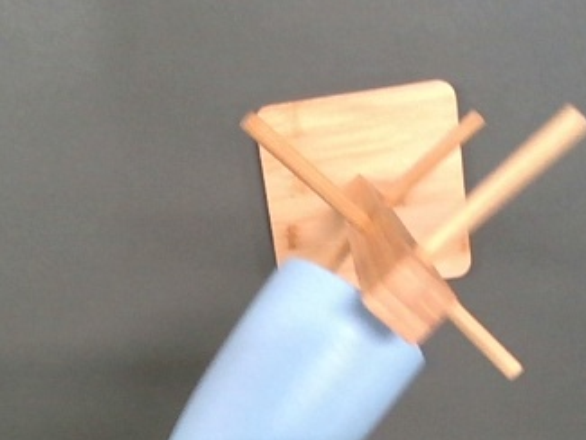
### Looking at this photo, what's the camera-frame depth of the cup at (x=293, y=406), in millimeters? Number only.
267

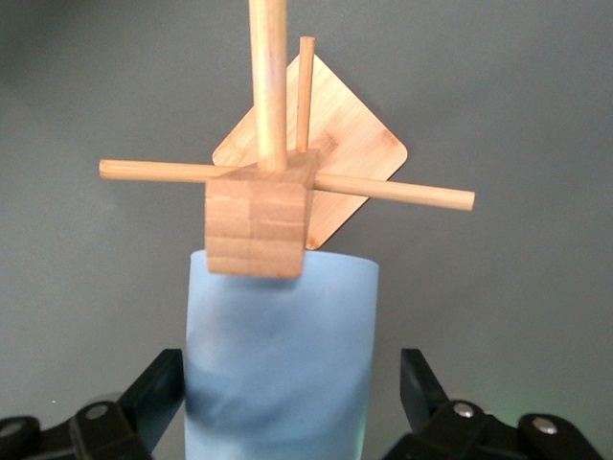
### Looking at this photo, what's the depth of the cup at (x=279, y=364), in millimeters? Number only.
122

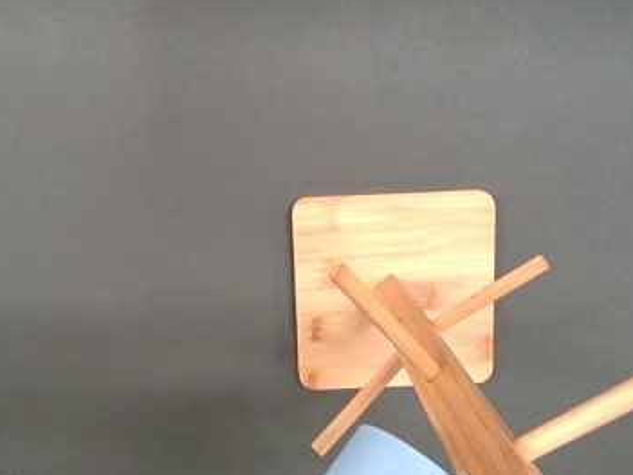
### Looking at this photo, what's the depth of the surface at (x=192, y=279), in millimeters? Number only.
572

